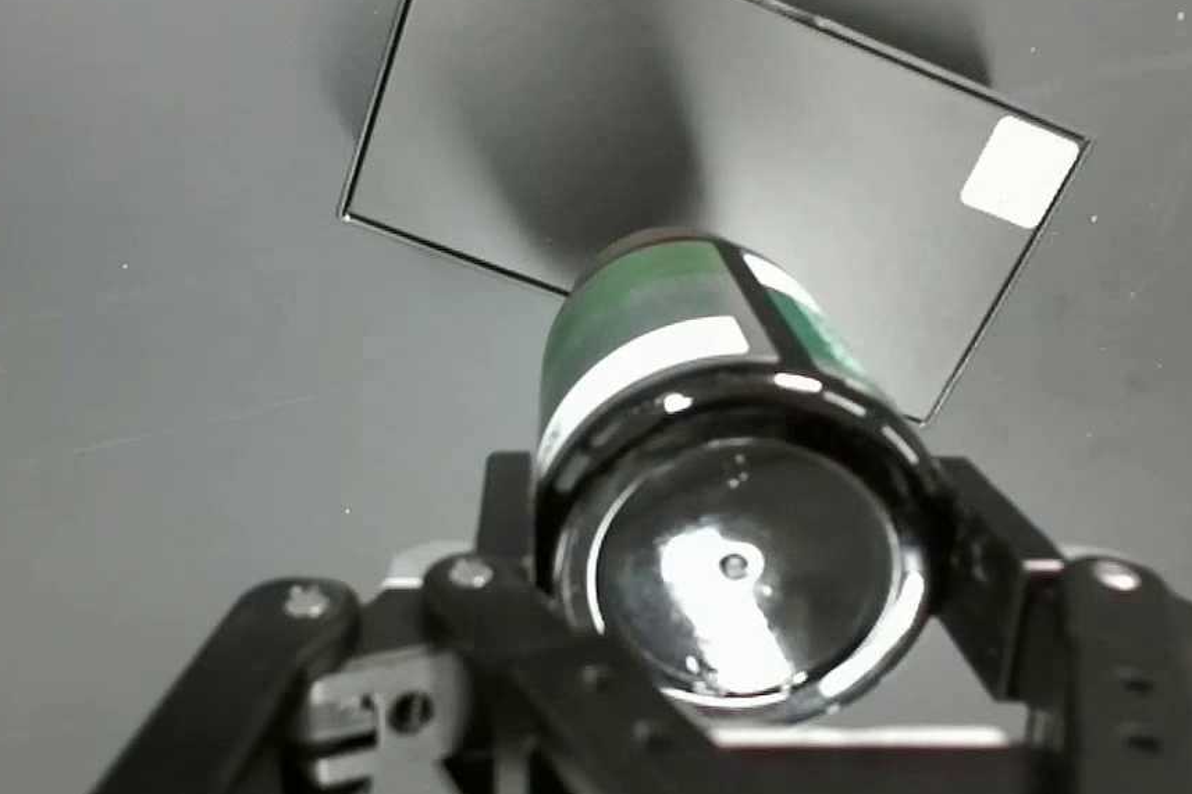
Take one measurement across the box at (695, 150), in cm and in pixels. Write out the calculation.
Real size ≈ 19.9 cm
Edges: (391, 40), (1017, 268)
Apparent size = √((1017 - 391)² + (268 - 40)²) = 666 px
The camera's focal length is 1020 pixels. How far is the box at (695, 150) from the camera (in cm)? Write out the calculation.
Distance = focal length × real size / apparent size = 1020 × 19.9 / 666 = 30.5 cm
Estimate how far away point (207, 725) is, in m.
0.09
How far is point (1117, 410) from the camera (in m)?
0.42
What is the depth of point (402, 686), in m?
0.11
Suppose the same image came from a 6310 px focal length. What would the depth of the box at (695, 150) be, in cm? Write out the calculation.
Distance = focal length × real size / apparent size = 6310 × 19.9 / 666 = 188.5 cm
